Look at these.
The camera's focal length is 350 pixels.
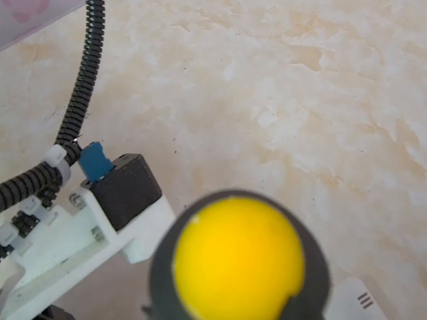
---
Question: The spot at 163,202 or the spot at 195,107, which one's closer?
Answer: the spot at 163,202

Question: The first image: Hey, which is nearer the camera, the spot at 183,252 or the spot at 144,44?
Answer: the spot at 183,252

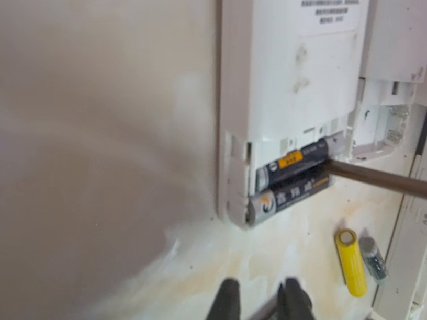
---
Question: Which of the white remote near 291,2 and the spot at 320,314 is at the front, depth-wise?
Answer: the white remote near 291,2

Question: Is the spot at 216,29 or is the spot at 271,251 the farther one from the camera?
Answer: the spot at 271,251

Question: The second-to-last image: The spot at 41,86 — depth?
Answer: approximately 373 mm

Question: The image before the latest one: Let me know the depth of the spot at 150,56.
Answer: approximately 364 mm

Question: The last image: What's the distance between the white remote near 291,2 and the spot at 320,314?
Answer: approximately 155 mm

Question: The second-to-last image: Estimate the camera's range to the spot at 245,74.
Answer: approximately 328 mm

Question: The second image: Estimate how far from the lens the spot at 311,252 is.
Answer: approximately 164 mm

